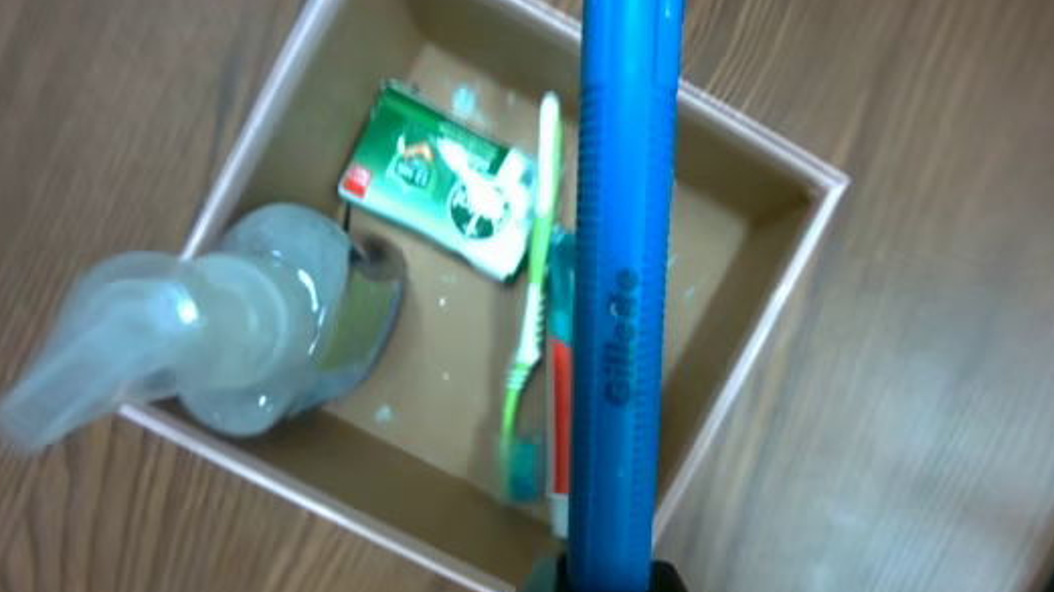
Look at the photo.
Tell me how long the green soap box is, end to end. Use m. Return JSON.

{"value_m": 0.082}

Across, is the green soap box bigger than 0.03 metres? Return JSON.

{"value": true}

